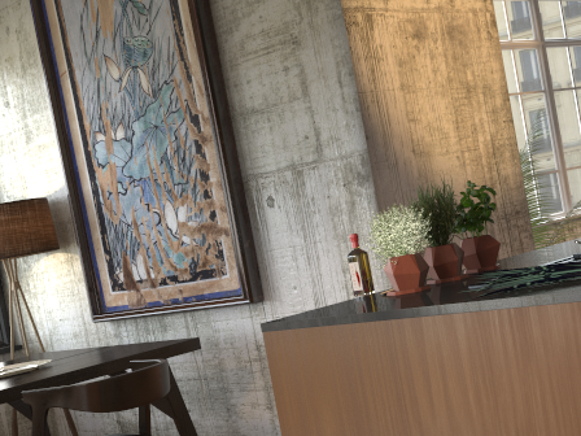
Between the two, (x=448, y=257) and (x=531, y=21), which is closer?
(x=448, y=257)

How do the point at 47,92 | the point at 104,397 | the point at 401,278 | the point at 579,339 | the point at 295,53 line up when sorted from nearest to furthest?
the point at 579,339 → the point at 401,278 → the point at 104,397 → the point at 295,53 → the point at 47,92

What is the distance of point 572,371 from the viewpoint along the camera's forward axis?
278 cm

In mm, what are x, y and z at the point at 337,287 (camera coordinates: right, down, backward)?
(272, 406, -6716)

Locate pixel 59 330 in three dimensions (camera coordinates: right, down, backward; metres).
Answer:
(-1.77, 0.85, -8.63)

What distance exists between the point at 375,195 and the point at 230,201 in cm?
102

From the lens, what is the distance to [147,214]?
25.2ft

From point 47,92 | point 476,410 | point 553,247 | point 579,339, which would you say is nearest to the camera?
point 579,339

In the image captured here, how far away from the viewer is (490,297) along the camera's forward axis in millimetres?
2962

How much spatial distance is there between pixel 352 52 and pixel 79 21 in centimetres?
232

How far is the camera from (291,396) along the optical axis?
3.41 metres

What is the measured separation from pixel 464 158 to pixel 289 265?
4.08 ft

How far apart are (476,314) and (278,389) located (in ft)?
2.50

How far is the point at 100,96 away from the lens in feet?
25.8

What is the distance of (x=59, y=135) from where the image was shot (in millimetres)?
8104

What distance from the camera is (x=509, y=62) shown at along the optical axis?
14.8 meters

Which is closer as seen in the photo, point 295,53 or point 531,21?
point 295,53

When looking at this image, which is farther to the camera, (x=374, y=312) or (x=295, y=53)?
(x=295, y=53)

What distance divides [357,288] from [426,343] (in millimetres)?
826

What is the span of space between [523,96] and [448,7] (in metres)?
7.97

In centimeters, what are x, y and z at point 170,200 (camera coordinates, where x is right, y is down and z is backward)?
(-78, -11, -751)

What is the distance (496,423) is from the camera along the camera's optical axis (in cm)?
294

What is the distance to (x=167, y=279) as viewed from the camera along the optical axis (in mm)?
7621
